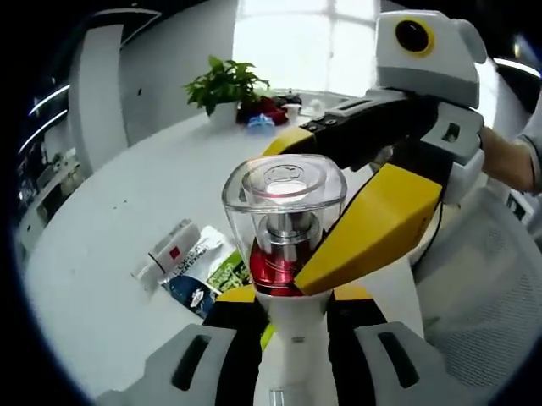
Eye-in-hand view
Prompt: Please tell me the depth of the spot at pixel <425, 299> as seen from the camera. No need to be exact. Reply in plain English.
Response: The depth at the spot at pixel <425, 299> is 17 cm.

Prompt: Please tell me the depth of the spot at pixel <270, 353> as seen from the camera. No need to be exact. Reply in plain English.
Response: The depth at the spot at pixel <270, 353> is 13 cm.

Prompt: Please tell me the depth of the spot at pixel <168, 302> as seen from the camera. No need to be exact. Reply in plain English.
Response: The depth at the spot at pixel <168, 302> is 16 cm.

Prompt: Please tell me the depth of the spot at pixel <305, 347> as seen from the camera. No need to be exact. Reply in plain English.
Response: The depth at the spot at pixel <305, 347> is 14 cm.

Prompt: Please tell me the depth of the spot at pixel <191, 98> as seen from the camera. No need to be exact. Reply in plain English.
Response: The depth at the spot at pixel <191, 98> is 62 cm.

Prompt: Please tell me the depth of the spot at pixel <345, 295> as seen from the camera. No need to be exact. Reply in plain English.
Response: The depth at the spot at pixel <345, 295> is 9 cm.

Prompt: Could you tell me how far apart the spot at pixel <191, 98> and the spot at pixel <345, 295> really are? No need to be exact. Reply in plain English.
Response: As the crow flies, the spot at pixel <191, 98> to the spot at pixel <345, 295> is 90 cm.

